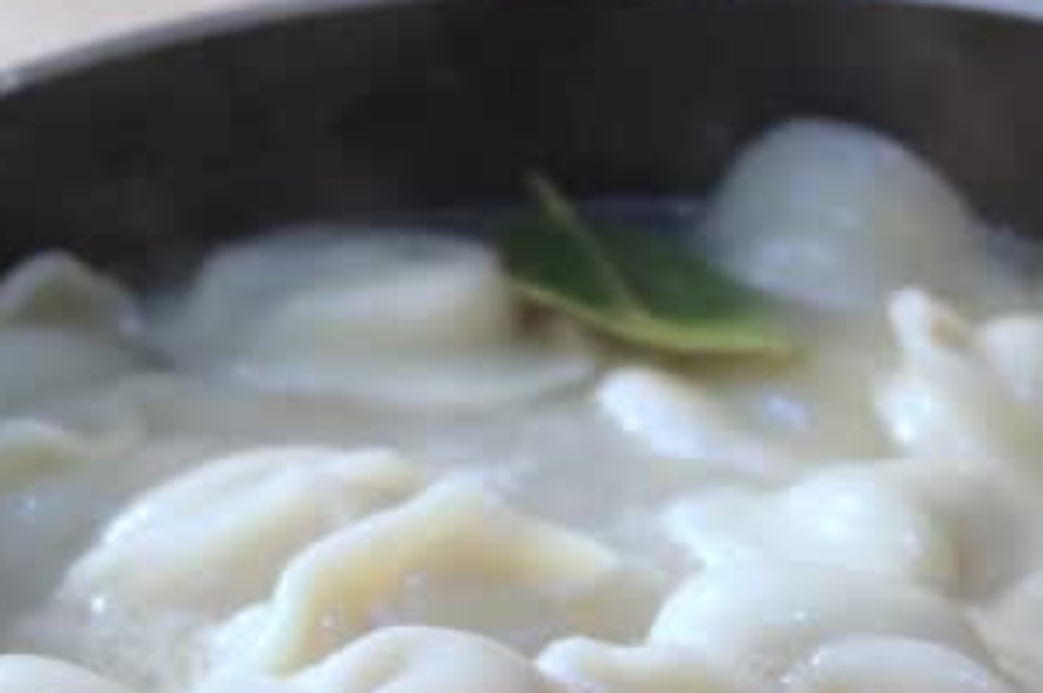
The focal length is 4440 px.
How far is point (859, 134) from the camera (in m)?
0.537
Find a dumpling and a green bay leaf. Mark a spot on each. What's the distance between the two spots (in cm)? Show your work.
Dumpling: at (792, 649), depth ≈ 44.5 cm
Green bay leaf: at (635, 285), depth ≈ 52.4 cm
Gap across the image ≈ 4.3 cm
Depth gap = 52.4 − 44.5 = 7.9 cm
Distance = √(gap across the image² + depth gap²) = √(4.3² + 7.9²) = 9.0 cm
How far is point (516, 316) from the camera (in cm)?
52.5
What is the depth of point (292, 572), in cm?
45.7
